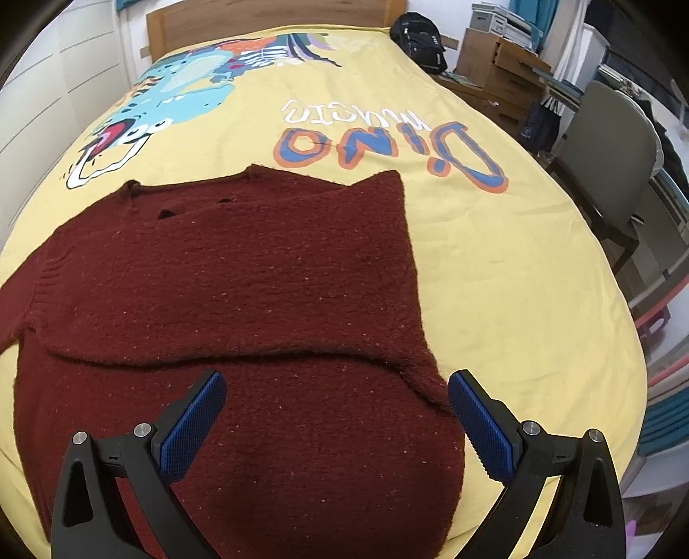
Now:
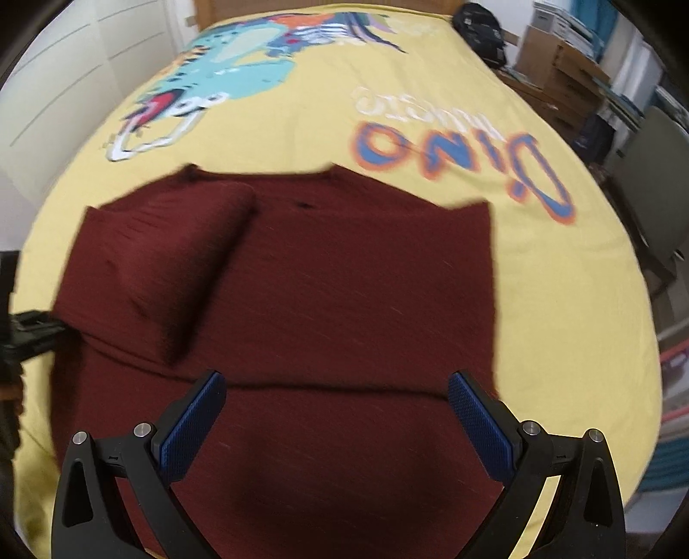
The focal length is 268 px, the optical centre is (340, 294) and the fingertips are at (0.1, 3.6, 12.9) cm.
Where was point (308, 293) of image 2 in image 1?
[226, 273]
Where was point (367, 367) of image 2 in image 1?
[284, 333]
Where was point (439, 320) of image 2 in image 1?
[352, 282]
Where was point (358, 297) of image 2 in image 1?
[272, 271]
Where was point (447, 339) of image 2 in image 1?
[362, 299]
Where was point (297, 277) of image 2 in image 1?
[216, 261]
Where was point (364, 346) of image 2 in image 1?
[279, 314]
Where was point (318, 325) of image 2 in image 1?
[236, 300]
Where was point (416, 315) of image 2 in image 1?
[328, 280]
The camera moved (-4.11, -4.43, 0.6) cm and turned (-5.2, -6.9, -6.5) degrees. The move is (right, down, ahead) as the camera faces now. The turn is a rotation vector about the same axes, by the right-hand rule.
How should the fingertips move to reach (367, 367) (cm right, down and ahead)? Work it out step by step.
In image 1: (284, 333)
Lens distortion: small
With the camera's turn undone = (284, 333) rotated by (5.2, 6.9, 6.5) degrees = (315, 303)
Shift in y = 303 − 367 = -64 px
Pixels from centre = 303 − 294 = 9 px
Depth = (focal length × move down − pixels from centre × move ahead) ÷ shift = (268 × (-4.43) − 9 × 0.6) ÷ (-64) = (-1187.24 − 5.4) ÷ (-64) = -1192.64 ÷ (-64) = 18.6 cm
Right of the camera ≈ 2.0 cm
Down from the camera ≈ 5.2 cm
Offset = (right, down, depth) − fingertips = (2.0, 5.2, 18.6) − (0.1, 3.6, 12.9) = (1.9, 1.6, 5.7) cm
If I closed now, would that point be between the fingertips? no
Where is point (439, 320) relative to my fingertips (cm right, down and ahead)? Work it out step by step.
In image 1: (352, 282)
Lens distortion: small
With the camera's turn undone = (352, 282) rotated by (5.2, 6.9, 6.5) degrees = (388, 260)
Shift in y = 260 − 320 = -60 px
Pixels from centre = 260 − 294 = -34 px
Depth = (focal length × move down − pixels from centre × move ahead) ÷ shift = (268 × (-4.43) − (-34) × 0.6) ÷ (-60) = (-1187.24 − (-20.4)) ÷ (-60) = -1166.84 ÷ (-60) = 19.4 cm
Right of the camera ≈ 7.6 cm
Down from the camera ≈ 2.0 cm
Offset = (right, down, depth) − fingertips = (7.6, 2.0, 19.4) − (0.1, 3.6, 12.9) = (7.5, -1.6, 6.5) cm
If I closed now, would that point be between the fingertips? no
